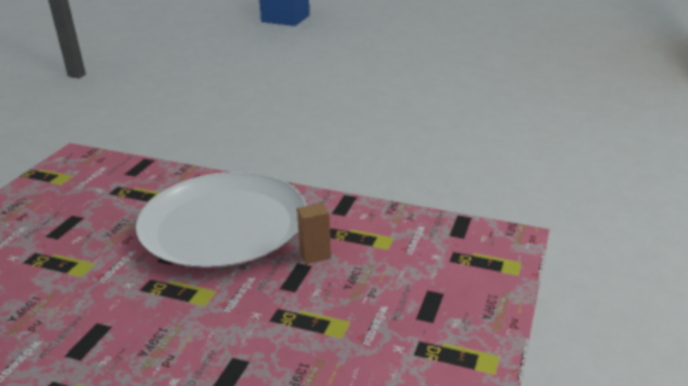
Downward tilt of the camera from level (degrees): 32 degrees
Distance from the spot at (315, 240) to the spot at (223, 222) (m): 0.149 metres
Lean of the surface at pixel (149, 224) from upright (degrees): 54 degrees
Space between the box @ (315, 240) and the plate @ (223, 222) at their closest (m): 0.008 metres
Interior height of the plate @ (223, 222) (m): 0.017 metres
